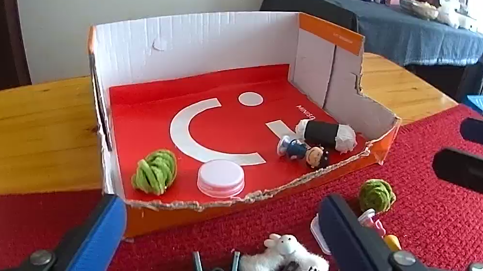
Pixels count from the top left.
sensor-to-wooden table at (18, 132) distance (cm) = 31.6
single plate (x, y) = Not in this picture.
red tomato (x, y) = Red tomato not visible.
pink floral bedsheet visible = No.
